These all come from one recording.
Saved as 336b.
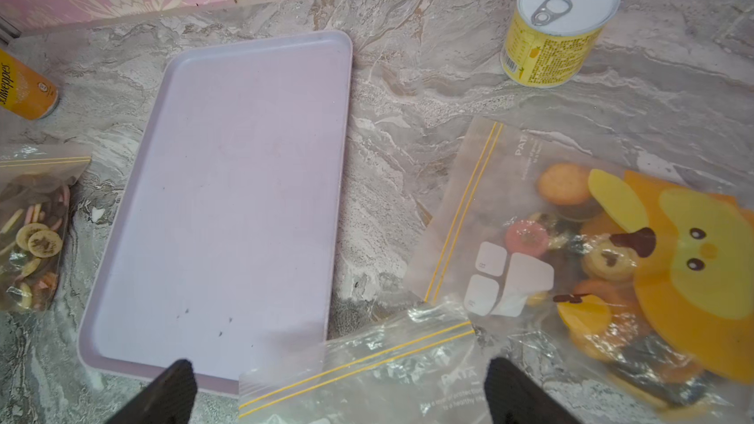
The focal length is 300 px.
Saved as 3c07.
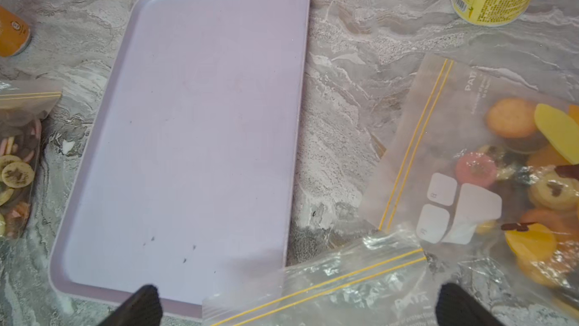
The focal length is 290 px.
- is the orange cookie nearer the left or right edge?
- Right
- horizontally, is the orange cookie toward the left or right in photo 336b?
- Right
